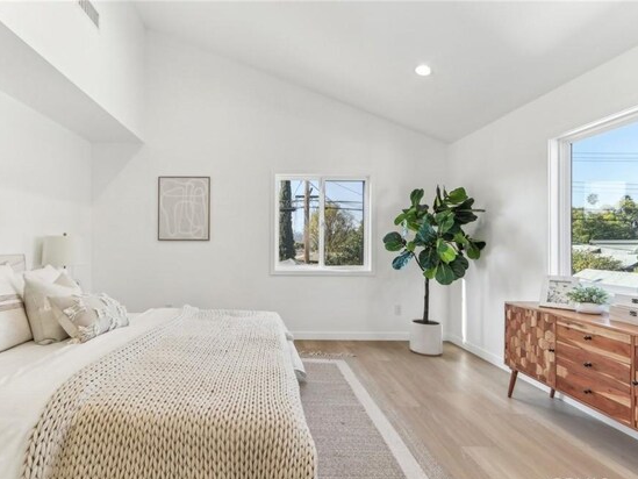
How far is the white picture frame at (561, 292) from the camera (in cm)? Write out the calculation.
Endpoints: (543, 285), (578, 285)
Physical span ≈ 24.1 cm
Span in the image = 578 - 543 = 35 px
Focal length ≈ 350 px
Depth = focal length * physical span / span in the image = 350 * 24.1 / 35 = 241.0 cm
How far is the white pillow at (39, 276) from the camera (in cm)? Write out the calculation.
Endpoints: (15, 285), (63, 270)
Physical span ≈ 34.4 cm
Span in the image = sqrt((63 - 15)^2 + (285 - 270)^2) = 50 px
Depth = focal length * physical span / span in the image = 350 * 34.4 / 50 = 240.8 cm
